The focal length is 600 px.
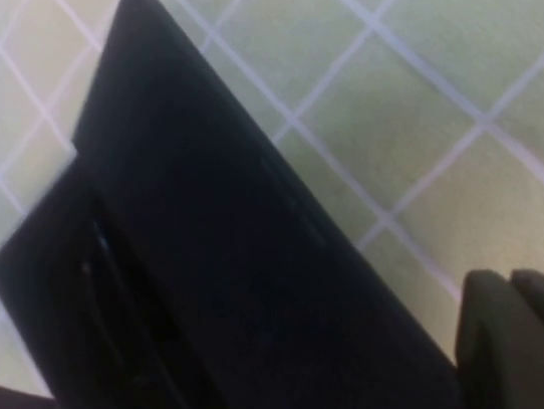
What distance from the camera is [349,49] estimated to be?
19.4 cm

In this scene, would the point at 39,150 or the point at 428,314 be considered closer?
the point at 428,314

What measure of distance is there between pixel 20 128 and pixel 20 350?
0.324ft

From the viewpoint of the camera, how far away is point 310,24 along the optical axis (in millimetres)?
202

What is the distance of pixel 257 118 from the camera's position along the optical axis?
211 mm

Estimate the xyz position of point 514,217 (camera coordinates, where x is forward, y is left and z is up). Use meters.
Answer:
(0.168, -0.067, -0.004)

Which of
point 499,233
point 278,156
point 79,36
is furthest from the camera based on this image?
point 79,36

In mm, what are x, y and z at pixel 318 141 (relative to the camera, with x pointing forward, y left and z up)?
(198, -15, 21)

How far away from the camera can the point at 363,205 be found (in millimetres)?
189

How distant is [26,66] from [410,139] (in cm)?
18.2

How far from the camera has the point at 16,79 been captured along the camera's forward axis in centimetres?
27.7

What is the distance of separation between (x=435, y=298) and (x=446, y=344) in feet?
0.043

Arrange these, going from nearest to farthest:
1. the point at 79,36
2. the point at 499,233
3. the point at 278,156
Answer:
the point at 499,233 → the point at 278,156 → the point at 79,36

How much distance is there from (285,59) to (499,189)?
8.3 cm

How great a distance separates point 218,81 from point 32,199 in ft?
0.354

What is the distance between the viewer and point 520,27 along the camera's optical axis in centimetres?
16.9

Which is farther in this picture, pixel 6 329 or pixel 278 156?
pixel 6 329

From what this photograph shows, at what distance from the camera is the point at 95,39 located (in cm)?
25.2

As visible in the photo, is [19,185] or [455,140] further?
[19,185]

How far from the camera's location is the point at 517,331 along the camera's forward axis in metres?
0.092

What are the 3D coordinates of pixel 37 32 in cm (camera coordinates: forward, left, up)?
(27.1, 10.4, 7.7)

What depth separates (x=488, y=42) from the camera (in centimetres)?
17.3

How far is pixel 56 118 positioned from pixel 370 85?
0.471ft
